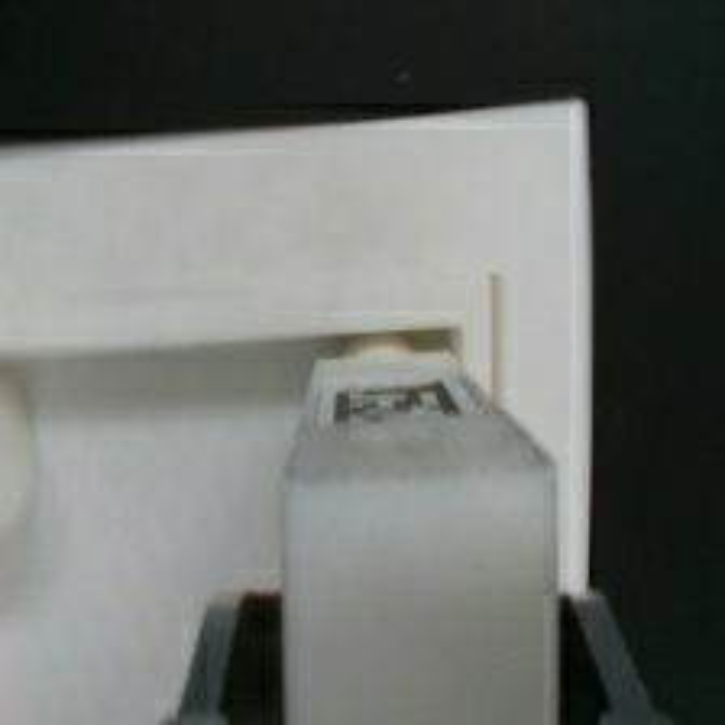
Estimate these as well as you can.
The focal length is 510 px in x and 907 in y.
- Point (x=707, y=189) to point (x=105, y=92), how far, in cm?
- ~17.0 centimeters
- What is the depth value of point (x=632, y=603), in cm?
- About 15.7 centimeters from the camera.
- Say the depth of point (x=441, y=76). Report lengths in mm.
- Somewhere near 143 millimeters.
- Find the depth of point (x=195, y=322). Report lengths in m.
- Roughly 0.119 meters.
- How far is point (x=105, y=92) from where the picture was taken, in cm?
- Its depth is about 14.2 centimeters.
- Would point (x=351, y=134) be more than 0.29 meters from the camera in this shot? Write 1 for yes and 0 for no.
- 0
